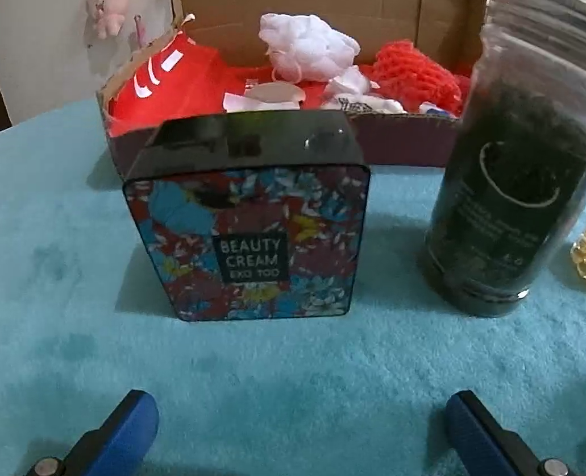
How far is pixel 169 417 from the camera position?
0.328 ft

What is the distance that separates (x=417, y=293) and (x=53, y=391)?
0.513 ft

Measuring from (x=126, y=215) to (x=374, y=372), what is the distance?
0.506ft

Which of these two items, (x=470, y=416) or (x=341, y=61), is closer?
(x=470, y=416)

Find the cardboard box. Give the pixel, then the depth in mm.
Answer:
(328, 1), 346 mm

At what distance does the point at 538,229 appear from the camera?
0.321 feet

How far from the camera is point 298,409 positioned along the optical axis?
104 mm

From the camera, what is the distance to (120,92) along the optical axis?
18.4cm

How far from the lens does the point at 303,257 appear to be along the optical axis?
0.359ft

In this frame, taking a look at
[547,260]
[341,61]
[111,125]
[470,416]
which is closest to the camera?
[470,416]

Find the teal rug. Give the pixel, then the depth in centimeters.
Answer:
(15, 354), 11.4 centimeters

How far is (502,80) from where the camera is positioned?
85 mm

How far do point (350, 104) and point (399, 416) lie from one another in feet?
0.702

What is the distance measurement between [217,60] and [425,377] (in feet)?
1.278

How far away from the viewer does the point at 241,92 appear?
31.8 centimetres

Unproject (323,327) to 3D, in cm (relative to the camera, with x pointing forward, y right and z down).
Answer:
(12.8, 1.2, 3.4)

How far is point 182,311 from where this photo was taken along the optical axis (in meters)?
0.125

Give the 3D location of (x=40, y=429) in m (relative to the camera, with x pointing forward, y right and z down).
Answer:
(0.091, -0.097, 0.067)

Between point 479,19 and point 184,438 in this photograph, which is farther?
point 479,19
